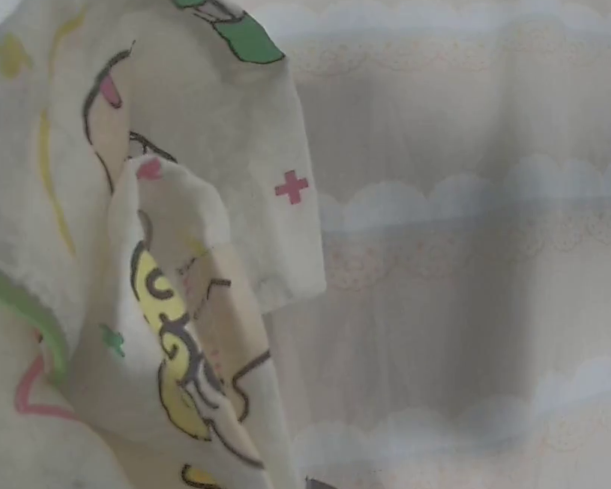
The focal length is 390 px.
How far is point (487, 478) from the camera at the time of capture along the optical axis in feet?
0.378

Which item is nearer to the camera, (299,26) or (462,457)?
(462,457)

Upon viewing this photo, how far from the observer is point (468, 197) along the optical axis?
13.1 cm

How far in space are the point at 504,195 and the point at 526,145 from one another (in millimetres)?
23

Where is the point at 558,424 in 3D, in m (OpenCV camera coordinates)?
(0.095, 0.064, 0.119)

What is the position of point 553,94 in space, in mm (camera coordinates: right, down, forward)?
(100, -63, 139)

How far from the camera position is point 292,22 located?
5.49 inches

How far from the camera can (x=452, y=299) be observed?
125 mm

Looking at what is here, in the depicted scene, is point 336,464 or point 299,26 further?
point 299,26

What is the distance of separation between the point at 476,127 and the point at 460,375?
8.9 centimetres

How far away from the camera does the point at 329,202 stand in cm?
12.9

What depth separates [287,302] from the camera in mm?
121

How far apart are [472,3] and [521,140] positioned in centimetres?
6.4

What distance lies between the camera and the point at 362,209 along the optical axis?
12.9 centimetres

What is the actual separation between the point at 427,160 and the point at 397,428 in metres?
0.092

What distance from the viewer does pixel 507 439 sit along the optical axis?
0.118 m

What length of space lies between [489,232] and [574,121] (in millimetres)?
65

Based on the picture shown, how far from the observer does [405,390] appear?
0.120 m

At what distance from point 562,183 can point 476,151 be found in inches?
1.47

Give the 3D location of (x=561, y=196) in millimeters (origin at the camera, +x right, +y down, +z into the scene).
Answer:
(97, -20, 132)

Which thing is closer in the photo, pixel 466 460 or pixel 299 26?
pixel 466 460
